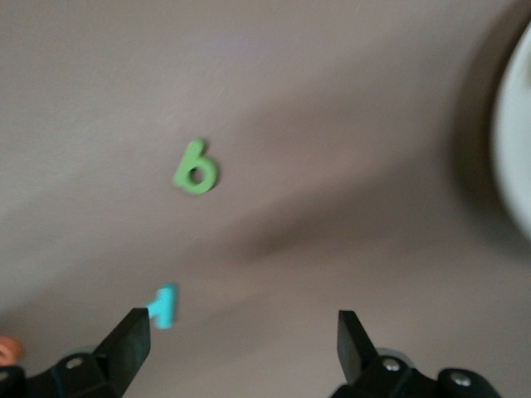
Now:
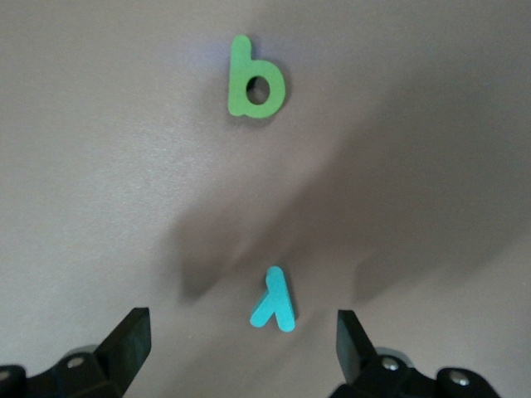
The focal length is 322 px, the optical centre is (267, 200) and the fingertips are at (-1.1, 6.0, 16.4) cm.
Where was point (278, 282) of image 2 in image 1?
[169, 293]
